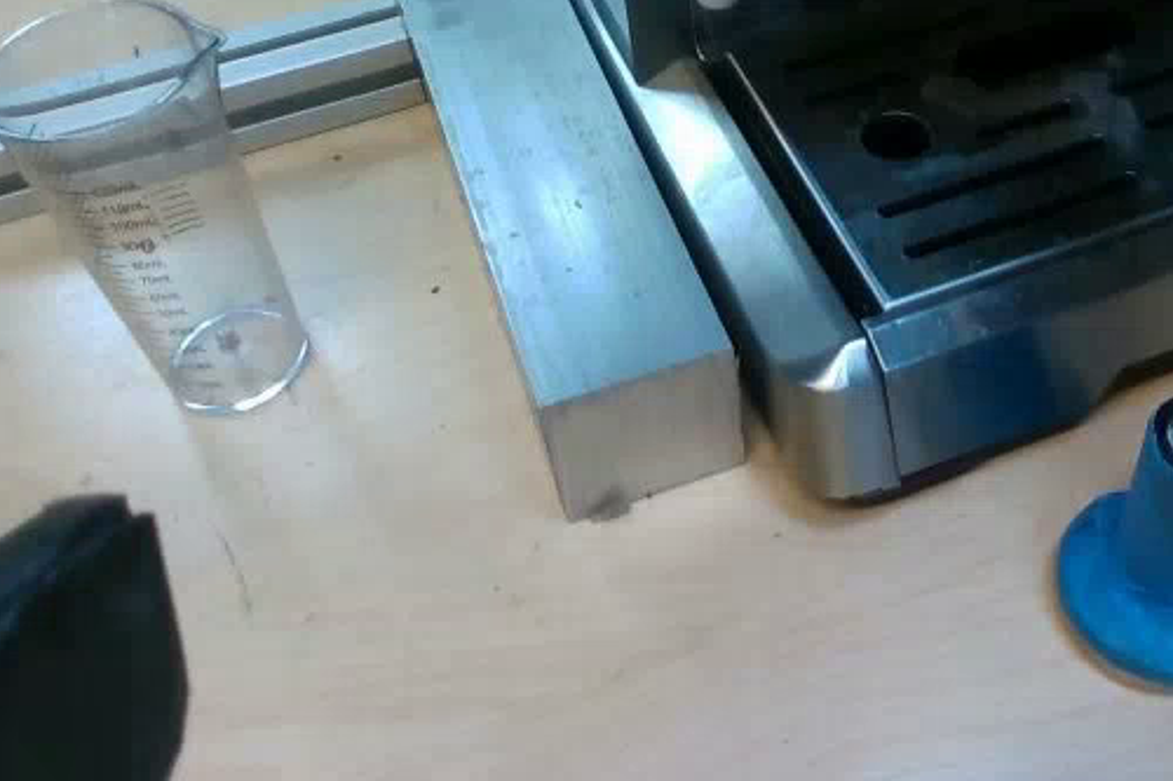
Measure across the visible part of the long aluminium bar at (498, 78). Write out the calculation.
Physical size ≈ 5.1 cm
Opposite edges: (431, 101), (592, 47)
Size in the image = √((592 − 431)² + (101 − 47)²) = 170 px
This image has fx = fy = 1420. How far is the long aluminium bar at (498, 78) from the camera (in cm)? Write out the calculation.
Depth = focal length × physical size ÷ size in the image = 1420 × 5.1 ÷ 170 = 42.6 cm
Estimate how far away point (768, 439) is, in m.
0.393
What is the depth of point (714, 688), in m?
0.348
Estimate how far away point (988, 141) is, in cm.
38.7
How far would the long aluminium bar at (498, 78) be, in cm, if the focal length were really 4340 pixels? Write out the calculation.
Depth = focal length × physical size ÷ size in the image = 4340 × 5.1 ÷ 170 = 130.2 cm
